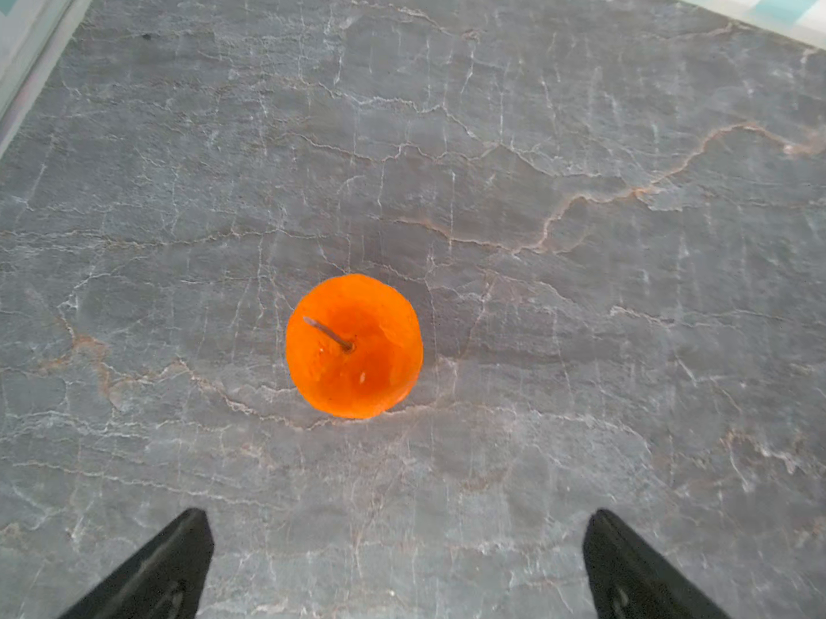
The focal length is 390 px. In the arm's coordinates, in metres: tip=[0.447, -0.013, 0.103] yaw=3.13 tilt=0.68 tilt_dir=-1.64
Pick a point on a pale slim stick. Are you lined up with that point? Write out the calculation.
Pale slim stick: at (348, 346)
Where the gripper would land if it went straight down: (380, 472)
Offset right in the picture ≈ -0.015 m
Offset up in the picture ≈ 0.051 m
Picture right, in the arm's axes = (cos(yaw), sin(yaw)) = (cos(3.13), sin(3.13)) = (-1.000, 0.012)
Picture up, in the arm's axes = (-sin(yaw), cos(yaw)) = (-0.012, -1.000)
Move = offset right × picture right + offset up × picture up = -0.015 × (-1.000, 0.012) + 0.051 × (-0.012, -1.000) = (0.014, -0.051) m
Target = tip + move = (0.447, -0.013) + (0.014, -0.051) = (0.461, -0.064) m
Distance to move = √(0.014² + (-0.051)²) = 0.053 m
Lined up (within 0.02 m)? 0.053 ≥ 0.02, so no
